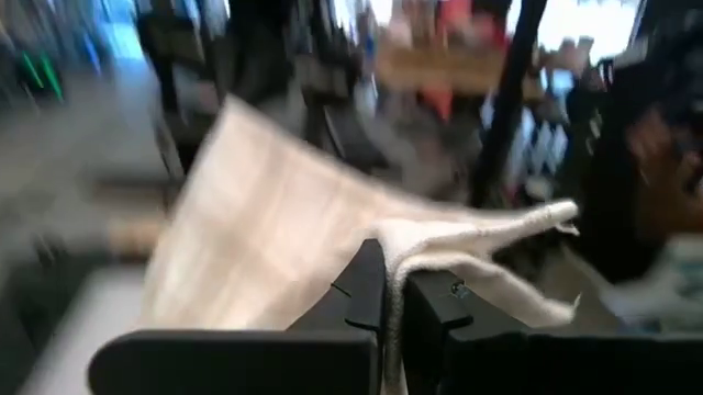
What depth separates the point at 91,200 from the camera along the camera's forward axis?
230.2cm

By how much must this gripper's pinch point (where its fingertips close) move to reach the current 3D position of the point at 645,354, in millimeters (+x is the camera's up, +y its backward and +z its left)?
(4, 75, -19)

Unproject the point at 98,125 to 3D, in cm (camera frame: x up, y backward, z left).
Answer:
(74.7, -343.3, 249.7)

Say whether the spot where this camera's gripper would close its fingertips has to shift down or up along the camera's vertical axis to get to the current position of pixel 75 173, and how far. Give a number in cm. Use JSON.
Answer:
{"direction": "up", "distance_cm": 22.7}

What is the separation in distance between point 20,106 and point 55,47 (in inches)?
27.13

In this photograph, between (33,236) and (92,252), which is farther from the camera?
(33,236)

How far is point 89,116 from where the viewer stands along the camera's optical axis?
3603mm

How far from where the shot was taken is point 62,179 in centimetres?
251.2

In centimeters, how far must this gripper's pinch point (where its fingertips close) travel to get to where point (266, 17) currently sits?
26.3

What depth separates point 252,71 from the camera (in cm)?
29.3

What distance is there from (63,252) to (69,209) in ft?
6.444

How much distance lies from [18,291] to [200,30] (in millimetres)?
588

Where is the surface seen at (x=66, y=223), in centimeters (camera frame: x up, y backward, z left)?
(-12.4, -206.9, 169.3)

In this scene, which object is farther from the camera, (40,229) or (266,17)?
(40,229)

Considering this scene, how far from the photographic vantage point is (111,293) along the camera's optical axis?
599 mm

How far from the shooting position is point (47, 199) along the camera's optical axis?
2275 mm

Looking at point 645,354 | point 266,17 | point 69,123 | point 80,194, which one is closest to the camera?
point 645,354

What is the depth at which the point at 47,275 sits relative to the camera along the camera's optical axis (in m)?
0.606

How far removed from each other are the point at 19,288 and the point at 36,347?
0.154 m

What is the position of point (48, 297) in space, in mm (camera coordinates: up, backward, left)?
(-154, -564, 490)

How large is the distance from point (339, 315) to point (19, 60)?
16.072 feet

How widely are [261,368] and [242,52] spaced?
0.299 metres

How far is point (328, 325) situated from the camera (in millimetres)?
60

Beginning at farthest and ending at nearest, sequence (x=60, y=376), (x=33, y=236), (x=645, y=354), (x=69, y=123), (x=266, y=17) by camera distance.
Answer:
(x=69, y=123)
(x=33, y=236)
(x=60, y=376)
(x=266, y=17)
(x=645, y=354)

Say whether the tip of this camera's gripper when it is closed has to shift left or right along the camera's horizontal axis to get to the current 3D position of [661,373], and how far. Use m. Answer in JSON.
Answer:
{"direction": "right", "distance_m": 0.021}

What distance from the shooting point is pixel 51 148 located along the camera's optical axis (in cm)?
290.1

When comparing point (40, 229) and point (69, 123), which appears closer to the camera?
point (40, 229)
